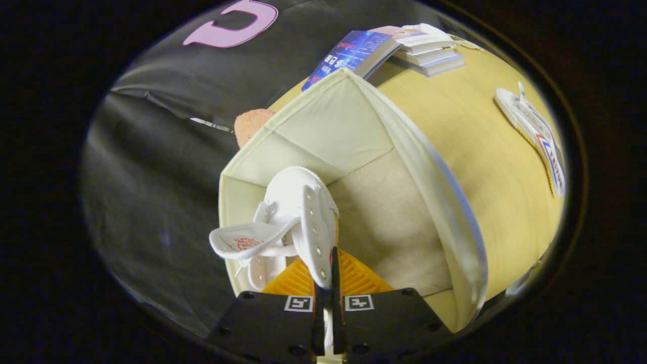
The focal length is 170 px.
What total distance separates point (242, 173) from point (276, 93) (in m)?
0.554

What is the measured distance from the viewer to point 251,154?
0.546ft

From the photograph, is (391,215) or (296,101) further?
(391,215)

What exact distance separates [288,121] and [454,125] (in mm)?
259

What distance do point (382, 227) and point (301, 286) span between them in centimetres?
18.5

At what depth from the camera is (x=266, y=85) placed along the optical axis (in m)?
0.494

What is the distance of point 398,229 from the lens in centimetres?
22.5

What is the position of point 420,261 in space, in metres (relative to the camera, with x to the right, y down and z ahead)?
(0.136, 0.122, 0.195)

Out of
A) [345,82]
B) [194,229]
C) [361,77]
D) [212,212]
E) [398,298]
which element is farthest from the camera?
[212,212]

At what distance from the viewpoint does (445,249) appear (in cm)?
17.3

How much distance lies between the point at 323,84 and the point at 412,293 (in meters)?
0.174

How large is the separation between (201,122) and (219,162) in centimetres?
23.8

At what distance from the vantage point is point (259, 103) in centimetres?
56.3

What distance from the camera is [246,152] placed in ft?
0.530

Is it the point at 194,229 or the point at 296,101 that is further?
the point at 194,229

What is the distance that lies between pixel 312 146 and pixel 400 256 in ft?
0.714

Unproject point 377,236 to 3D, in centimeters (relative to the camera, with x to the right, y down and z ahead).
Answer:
(7.8, 8.7, 24.3)

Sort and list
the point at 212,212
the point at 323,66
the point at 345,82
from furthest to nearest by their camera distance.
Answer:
1. the point at 212,212
2. the point at 323,66
3. the point at 345,82

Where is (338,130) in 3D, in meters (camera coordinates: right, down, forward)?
(0.012, -0.073, 0.170)

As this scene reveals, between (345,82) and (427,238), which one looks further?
(427,238)

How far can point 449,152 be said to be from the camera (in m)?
0.201

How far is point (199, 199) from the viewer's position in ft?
1.469

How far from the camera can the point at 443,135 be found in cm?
20.8
